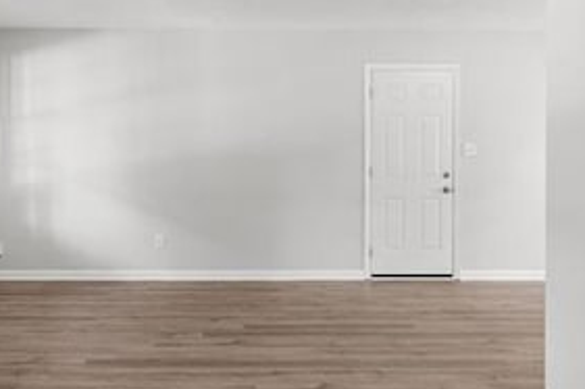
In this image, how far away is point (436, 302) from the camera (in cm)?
573

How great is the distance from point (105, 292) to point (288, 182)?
2162 mm

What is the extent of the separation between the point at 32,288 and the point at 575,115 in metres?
4.58

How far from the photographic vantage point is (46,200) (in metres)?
5.92

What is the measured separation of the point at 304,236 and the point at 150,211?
5.18 ft

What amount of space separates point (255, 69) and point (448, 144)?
6.87ft

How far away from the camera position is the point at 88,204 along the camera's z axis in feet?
19.8

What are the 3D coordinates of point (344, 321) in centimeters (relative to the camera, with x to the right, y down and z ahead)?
(35, 94, 489)

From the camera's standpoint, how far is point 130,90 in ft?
19.9

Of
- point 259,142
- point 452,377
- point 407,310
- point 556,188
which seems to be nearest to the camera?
point 556,188

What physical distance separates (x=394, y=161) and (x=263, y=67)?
1.62m

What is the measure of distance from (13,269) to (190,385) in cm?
344

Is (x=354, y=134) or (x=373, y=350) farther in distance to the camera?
(x=354, y=134)

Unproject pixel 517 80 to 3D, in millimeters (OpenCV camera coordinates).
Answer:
(2171, -1164, 6988)

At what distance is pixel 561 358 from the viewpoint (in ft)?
10.1

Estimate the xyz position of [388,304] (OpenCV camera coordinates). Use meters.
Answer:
(0.74, 0.91, 5.55)

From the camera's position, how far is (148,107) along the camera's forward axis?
6.13 metres

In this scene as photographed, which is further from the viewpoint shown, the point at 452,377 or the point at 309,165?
the point at 309,165

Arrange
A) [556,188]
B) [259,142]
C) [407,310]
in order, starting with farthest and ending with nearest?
[259,142]
[407,310]
[556,188]

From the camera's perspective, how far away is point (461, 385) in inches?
142

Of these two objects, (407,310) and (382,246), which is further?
(382,246)

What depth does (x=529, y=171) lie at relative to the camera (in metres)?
7.08

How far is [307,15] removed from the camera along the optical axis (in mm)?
5815
